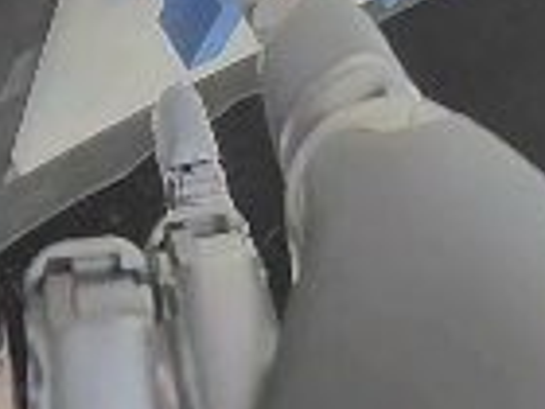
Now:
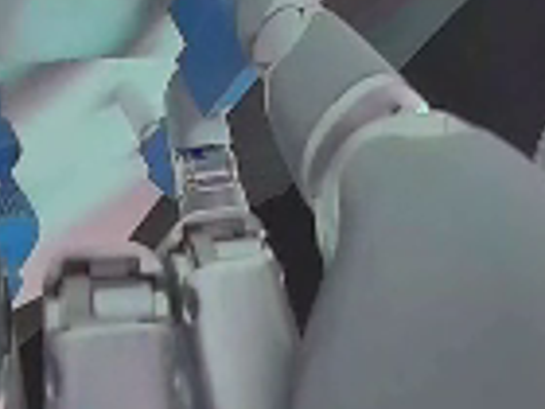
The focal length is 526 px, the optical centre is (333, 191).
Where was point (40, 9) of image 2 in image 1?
out of view
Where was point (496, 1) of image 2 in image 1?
out of view
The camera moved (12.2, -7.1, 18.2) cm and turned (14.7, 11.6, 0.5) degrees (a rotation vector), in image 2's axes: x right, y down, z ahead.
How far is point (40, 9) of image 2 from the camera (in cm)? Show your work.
In image 1: out of view, so can't triangulate
Depth by eye ≈ 10.1 cm
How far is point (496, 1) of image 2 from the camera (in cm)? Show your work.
In image 1: out of view, so can't triangulate
Depth by eye ≈ 69.1 cm
